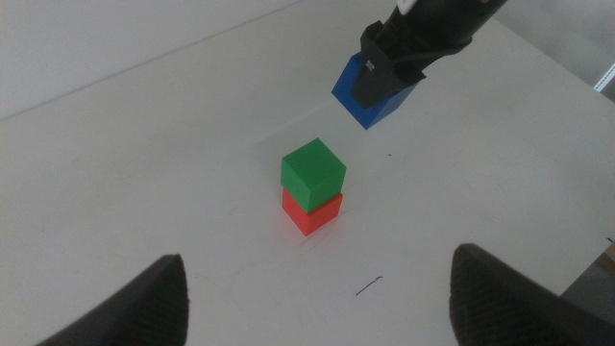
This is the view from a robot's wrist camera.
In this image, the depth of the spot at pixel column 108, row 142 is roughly 23.5 inches.
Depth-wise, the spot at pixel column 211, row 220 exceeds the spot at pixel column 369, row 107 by 7.3 inches.
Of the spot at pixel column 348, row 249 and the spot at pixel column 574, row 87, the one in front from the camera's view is the spot at pixel column 348, row 249.
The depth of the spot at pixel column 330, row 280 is 19.6 inches.
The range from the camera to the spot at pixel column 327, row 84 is 26.8 inches.
